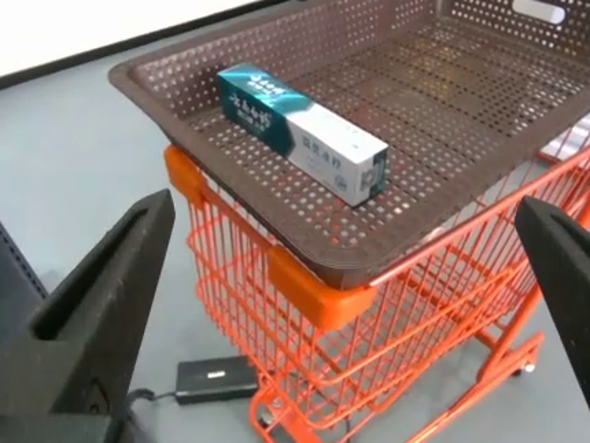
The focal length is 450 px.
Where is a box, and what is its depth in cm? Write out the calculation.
Location: (328, 147)
Edges: (283, 156), (320, 104)
Span in pixels = √((320 − 283)² + (156 − 104)²) = 64 px
Actual span ≈ 6.3 cm
Distance from the camera = focal length × actual span / span in pixels = 450 × 6.3 / 64 = 44.3 cm
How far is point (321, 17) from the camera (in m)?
0.560
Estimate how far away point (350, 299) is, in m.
0.311
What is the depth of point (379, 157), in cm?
39.2
